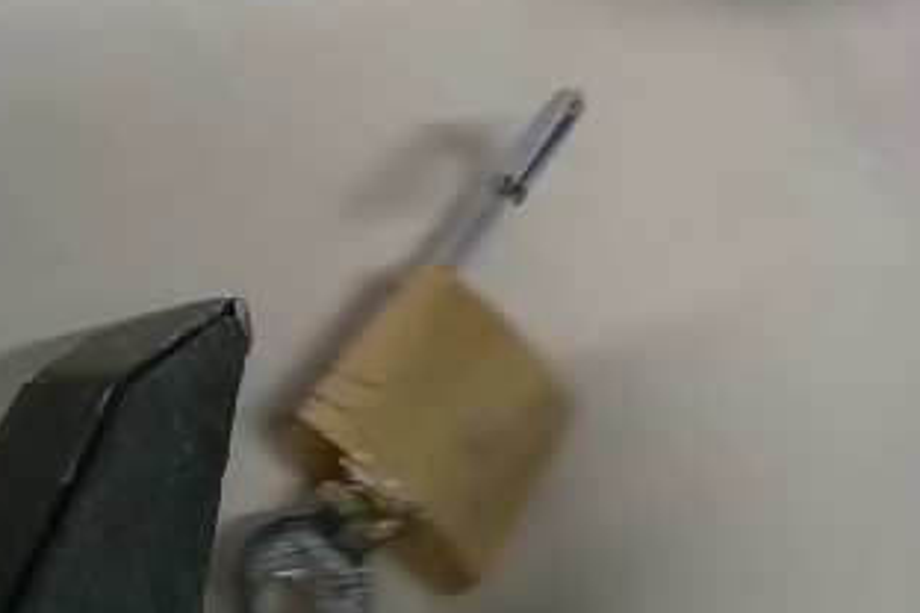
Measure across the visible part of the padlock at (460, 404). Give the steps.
Physical size ≈ 2.3 cm
Edges: (364, 325), (542, 471)
Size in pixels = sqrt((542 - 364)^2 + (471 - 325)^2) = 230 px
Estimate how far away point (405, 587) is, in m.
0.108
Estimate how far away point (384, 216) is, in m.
0.120
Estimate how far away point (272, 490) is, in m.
0.103
